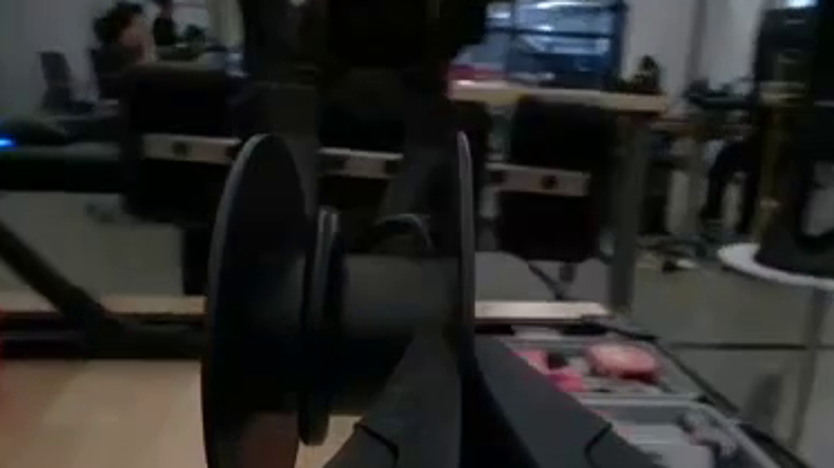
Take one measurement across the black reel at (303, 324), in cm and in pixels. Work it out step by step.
Actual size: about 4.3 cm
Edges: (208, 324), (471, 324)
Size in the image = 471 - 208 = 263 px
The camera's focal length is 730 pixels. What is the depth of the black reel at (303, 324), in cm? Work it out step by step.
Depth = focal length * actual size / size in the image = 730 * 4.3 / 263 = 11.9 cm
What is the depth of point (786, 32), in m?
3.57
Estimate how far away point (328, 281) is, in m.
0.13
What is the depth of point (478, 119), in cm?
26.1
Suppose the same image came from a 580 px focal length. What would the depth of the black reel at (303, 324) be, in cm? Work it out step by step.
Depth = focal length * actual size / size in the image = 580 * 4.3 / 263 = 9.5 cm
